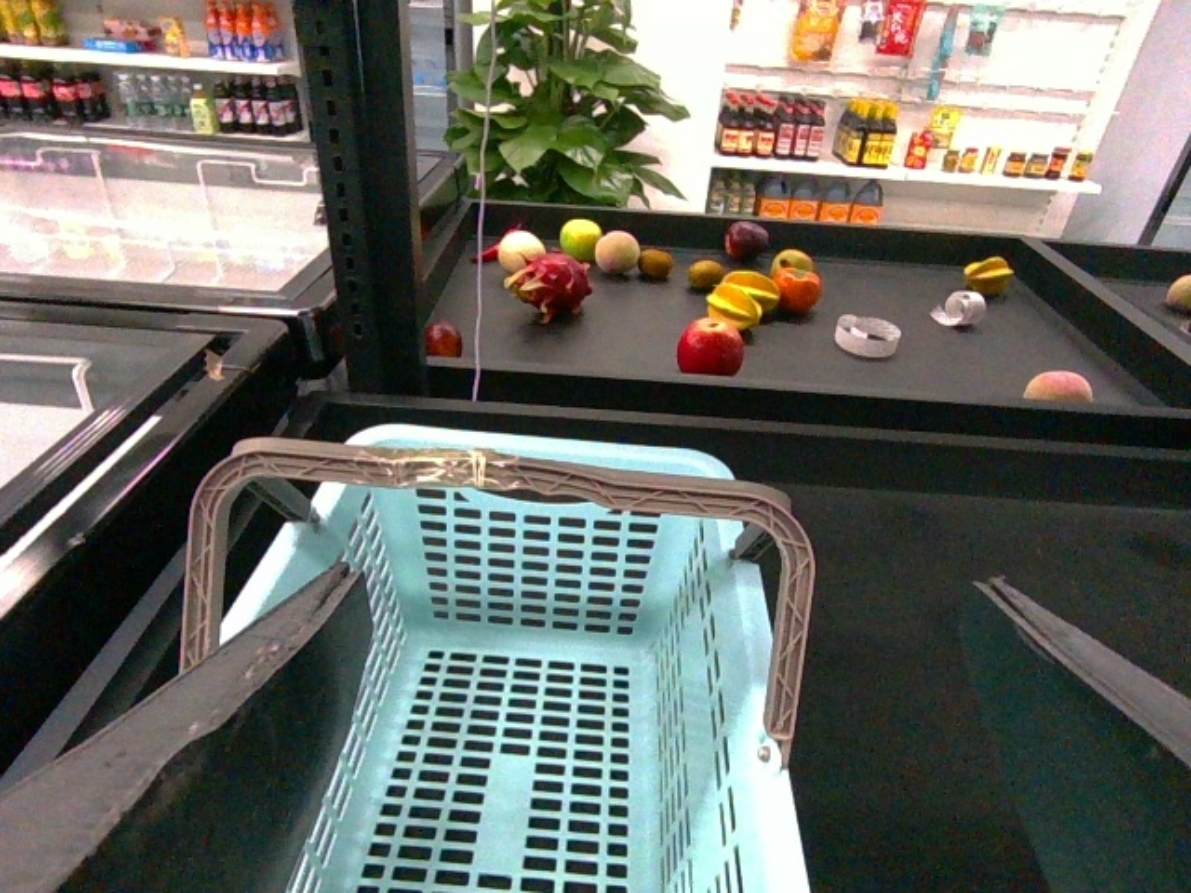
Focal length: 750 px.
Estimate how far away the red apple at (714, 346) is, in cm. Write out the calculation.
True span ≈ 9.2 cm
Opposite edges: (678, 346), (743, 346)
Span in pixels = 743 - 678 = 65 px
Distance = focal length × true span / span in pixels = 750 × 9.2 / 65 = 106.2 cm
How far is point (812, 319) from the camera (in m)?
1.32
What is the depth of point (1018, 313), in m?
1.41
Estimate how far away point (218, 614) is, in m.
0.35
